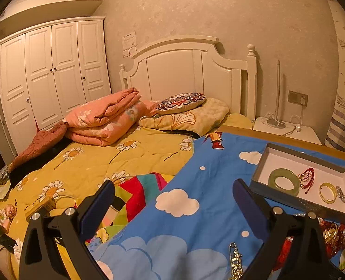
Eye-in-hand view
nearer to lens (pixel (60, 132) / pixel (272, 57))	pixel (272, 57)
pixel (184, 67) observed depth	115 centimeters
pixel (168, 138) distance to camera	87 centimeters
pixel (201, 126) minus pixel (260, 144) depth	44 centimeters
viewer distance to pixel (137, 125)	110 centimeters
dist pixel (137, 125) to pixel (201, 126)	53 centimeters
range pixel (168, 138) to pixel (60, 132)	84 centimeters
